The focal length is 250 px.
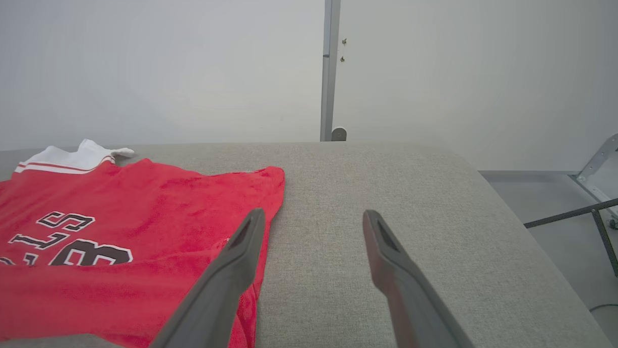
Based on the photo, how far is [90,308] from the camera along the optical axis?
196 millimetres

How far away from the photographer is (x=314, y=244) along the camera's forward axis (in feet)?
0.874

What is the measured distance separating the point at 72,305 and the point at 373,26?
27.53 inches

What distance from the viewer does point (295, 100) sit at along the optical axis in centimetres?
62.6

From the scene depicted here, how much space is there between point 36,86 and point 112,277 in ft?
2.140

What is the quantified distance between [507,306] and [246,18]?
2.031 ft

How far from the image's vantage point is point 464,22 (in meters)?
0.602

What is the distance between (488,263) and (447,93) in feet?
1.884

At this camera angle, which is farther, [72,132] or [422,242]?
[72,132]

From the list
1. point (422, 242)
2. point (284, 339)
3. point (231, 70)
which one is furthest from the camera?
point (231, 70)

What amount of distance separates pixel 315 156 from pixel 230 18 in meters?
0.348

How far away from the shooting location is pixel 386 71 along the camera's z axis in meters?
0.656

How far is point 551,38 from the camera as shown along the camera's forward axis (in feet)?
2.066

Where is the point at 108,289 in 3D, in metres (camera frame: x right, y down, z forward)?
(-0.177, 0.101, 0.207)

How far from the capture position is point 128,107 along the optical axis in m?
0.613

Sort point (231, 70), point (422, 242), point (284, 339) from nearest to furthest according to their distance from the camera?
point (284, 339)
point (422, 242)
point (231, 70)

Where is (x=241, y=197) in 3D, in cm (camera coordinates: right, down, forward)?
(-8.5, 2.9, 31.0)

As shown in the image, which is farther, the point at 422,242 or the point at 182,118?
the point at 182,118

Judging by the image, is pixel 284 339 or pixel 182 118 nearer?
pixel 284 339

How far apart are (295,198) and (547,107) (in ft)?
2.900

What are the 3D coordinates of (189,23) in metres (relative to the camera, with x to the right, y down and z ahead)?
(-0.243, -0.305, 0.519)

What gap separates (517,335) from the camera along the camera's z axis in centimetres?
20.1

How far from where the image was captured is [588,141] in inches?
32.27
